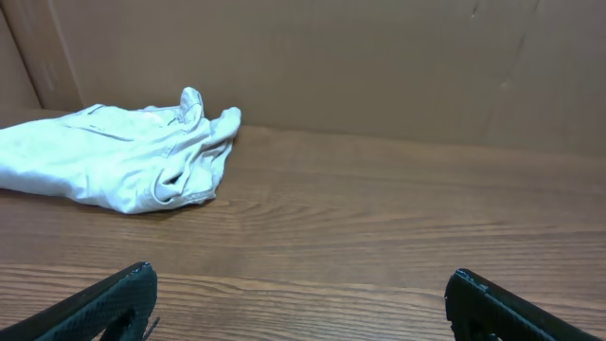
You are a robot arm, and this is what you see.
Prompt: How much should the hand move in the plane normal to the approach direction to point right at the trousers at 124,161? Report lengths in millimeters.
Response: 221 millimetres to the left; 82 millimetres down

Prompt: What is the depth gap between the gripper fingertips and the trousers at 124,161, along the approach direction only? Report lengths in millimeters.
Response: Around 272 millimetres

